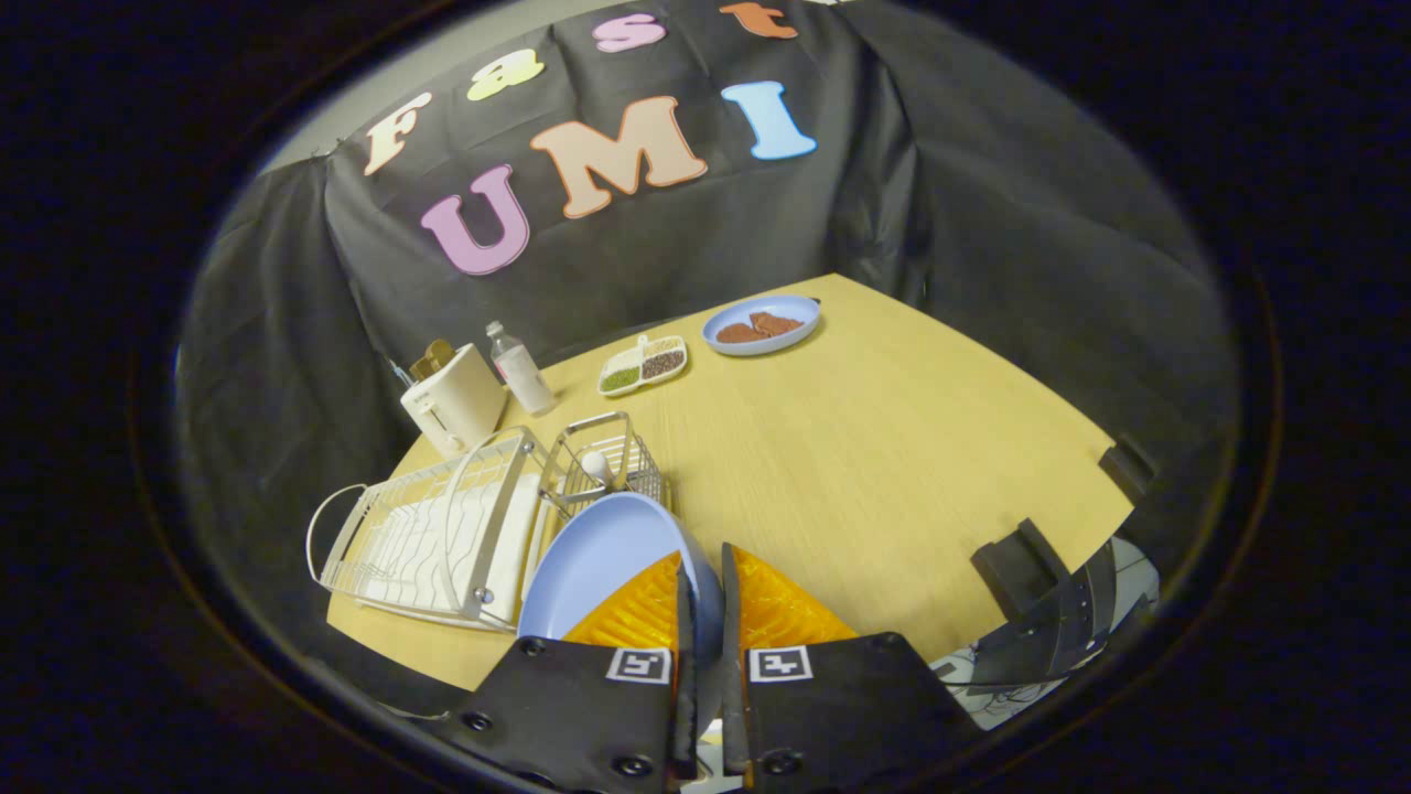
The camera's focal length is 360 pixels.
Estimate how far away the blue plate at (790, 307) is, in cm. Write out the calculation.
Actual size ~ 20.3 cm
Opposite edges: (704, 339), (820, 311)
Size in pixels = sqrt((820 - 704)**2 + (339 - 311)**2) = 119 px
Distance from the camera = focal length * actual size / size in pixels = 360 * 20.3 / 119 = 61.4 cm
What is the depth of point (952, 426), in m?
0.311
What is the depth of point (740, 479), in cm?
35.5
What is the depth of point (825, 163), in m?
0.621
